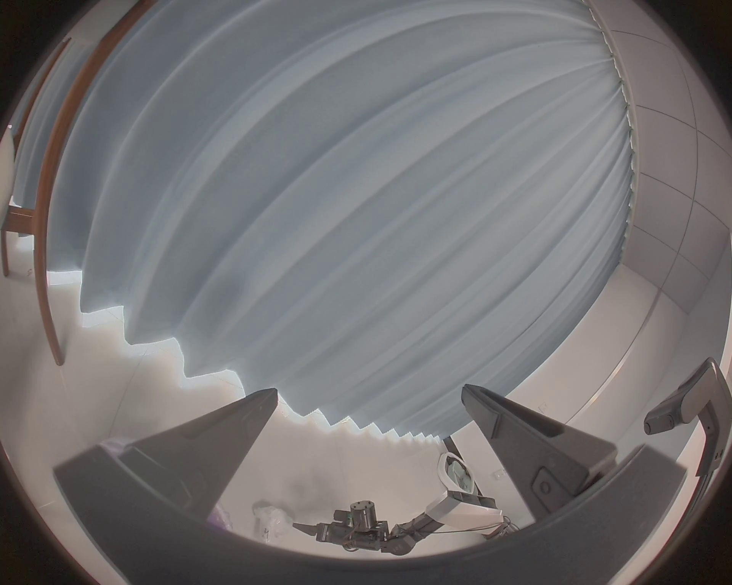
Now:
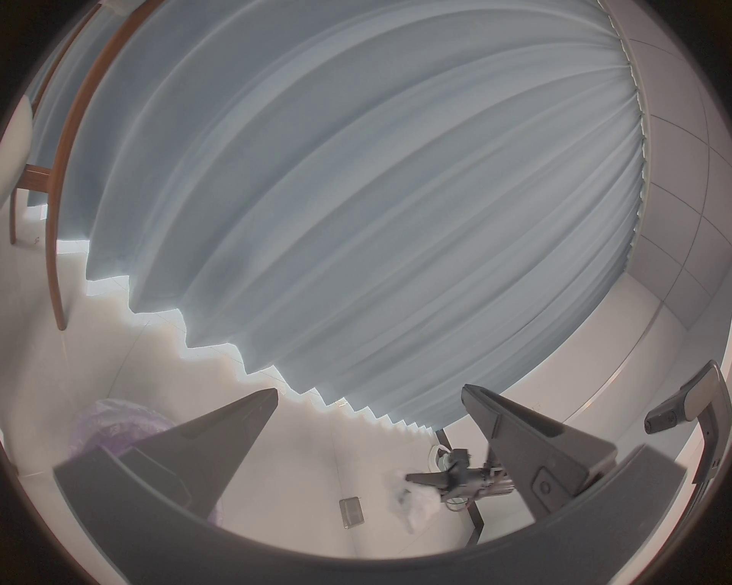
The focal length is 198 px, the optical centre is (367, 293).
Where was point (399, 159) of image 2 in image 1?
[392, 178]
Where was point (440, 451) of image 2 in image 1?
[449, 459]
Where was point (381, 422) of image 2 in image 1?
[387, 437]
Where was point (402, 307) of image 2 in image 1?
[402, 323]
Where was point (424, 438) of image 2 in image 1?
[431, 447]
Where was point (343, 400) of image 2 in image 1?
[348, 419]
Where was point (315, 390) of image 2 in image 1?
[318, 411]
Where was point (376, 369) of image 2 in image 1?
[379, 386]
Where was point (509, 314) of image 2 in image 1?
[510, 321]
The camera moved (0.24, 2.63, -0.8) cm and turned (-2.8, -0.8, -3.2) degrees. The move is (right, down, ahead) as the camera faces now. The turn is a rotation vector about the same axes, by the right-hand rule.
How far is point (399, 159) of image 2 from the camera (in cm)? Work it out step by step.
In image 1: (392, 178)
Lens distortion: too large to triangulate
Estimated depth: about 31.2 cm
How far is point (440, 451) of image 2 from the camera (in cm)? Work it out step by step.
In image 1: (449, 459)
Lens distortion: too large to triangulate
Estimated depth: about 132.5 cm
